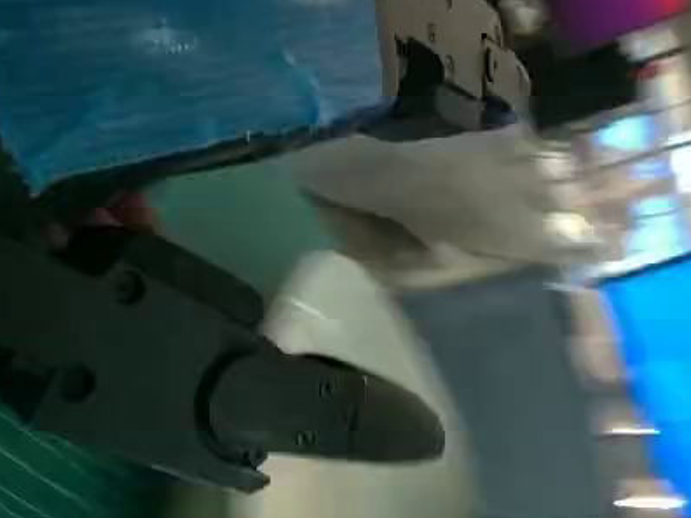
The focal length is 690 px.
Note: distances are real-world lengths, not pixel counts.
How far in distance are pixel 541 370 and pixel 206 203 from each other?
88.5 cm

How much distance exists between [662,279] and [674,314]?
78 mm

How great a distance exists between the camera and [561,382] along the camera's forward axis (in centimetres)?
111.6

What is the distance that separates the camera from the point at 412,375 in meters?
0.433

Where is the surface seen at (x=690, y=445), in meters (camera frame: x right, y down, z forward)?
(0.731, 0.397, 1.387)

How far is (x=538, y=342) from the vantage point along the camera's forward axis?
113.4cm

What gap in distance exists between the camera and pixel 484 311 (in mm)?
1181

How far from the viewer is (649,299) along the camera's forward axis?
54.68 inches

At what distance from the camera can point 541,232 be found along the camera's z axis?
3.583m

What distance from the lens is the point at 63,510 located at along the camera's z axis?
0.242 metres

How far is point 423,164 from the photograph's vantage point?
88.30 inches

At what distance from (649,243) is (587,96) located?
193.4 cm

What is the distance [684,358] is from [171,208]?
52.03 inches

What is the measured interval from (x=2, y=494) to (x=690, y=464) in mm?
1484

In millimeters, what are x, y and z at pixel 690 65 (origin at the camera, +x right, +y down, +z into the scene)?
(2081, -1172, 3974)

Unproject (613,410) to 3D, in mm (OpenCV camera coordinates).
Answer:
(610, 346, 1508)

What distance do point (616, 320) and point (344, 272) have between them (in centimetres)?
120.7

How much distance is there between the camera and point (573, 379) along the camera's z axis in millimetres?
1106
